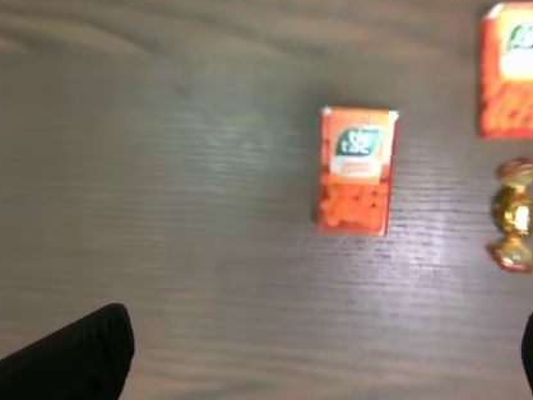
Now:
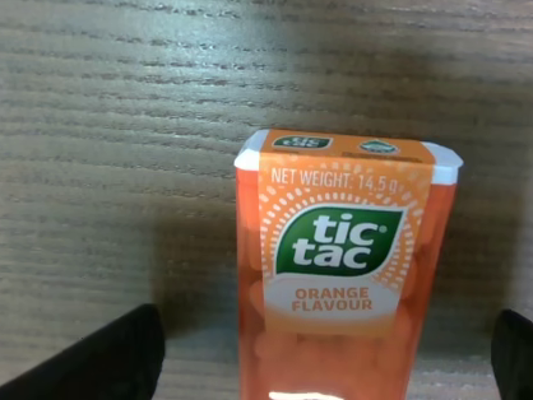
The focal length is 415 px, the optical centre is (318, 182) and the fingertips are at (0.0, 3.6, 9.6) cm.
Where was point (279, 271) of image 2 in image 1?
[336, 155]
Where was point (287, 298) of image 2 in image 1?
[338, 167]
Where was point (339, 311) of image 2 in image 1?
[358, 172]
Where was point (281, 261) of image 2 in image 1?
[336, 150]
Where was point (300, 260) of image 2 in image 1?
[344, 149]
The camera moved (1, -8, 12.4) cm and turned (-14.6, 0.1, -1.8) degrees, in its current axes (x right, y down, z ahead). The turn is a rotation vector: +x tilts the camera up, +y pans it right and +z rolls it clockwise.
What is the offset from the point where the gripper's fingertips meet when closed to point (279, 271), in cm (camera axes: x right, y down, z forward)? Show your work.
In image 1: (336, 155)
Lens distortion: small
Without the rotation = (336, 155) rotated by (14.6, -0.1, 1.8) degrees = (339, 45)
Disparity in y = 45 - 271 = -226 px
Pixels from centre = 45 - 182 = -137 px
Depth = (focal length * move down - pixels from centre * move ahead) / disparity = (415 * (-8) - (-137) * 12.4) / (-226) = (-3320 - (-1698.8)) / (-226) = -1621.2 / (-226) = 7.2 cm
Right of the camera = (x - centre x) * depth / focal length = (279 - 318) * 7.2 / 415 = -0.7 cm
Down from the camera = (y - centre y) * depth / focal length = (271 - 182) * 7.2 / 415 = 1.5 cm
From the fingertips = (right, down, depth) - fingertips = (-0.7, 1.5, 7.2) - (0.0, 3.6, 9.6) = (-0.7, -2.1, -2.4) cm
Between the fingers? no
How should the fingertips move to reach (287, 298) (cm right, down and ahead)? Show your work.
In image 1: (338, 167)
Lens distortion: small
Without the rotation = (338, 167) rotated by (14.6, -0.1, 1.8) degrees = (340, 58)
Disparity in y = 58 - 298 = -240 px
Pixels from centre = 58 - 182 = -124 px
Depth = (focal length * move down - pixels from centre * move ahead) / disparity = (415 * (-8) - (-124) * 12.4) / (-240) = (-3320 - (-1537.6)) / (-240) = -1782.4 / (-240) = 7.4 cm
Right of the camera = (x - centre x) * depth / focal length = (287 - 318) * 7.4 / 415 = -0.6 cm
Down from the camera = (y - centre y) * depth / focal length = (298 - 182) * 7.4 / 415 = 2.1 cm
From the fingertips = (right, down, depth) - fingertips = (-0.6, 2.1, 7.4) - (0.0, 3.6, 9.6) = (-0.6, -1.5, -2.2) cm
Between the fingers? no
